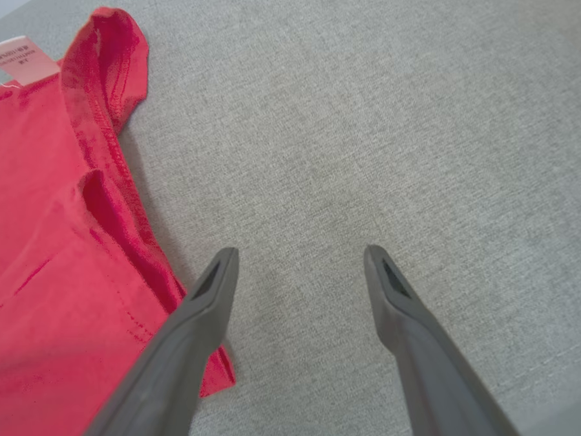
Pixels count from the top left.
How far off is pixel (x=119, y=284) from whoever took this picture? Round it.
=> Maybe 0.13 m.
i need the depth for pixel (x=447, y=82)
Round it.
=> It's roughly 0.15 m from the lens.
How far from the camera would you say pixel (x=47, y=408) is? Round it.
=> Roughly 0.13 m from the viewpoint.
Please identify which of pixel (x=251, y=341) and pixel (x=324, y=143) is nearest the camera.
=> Pixel (x=251, y=341) is nearer.
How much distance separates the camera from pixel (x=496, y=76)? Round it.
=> 0.15 m from the camera.
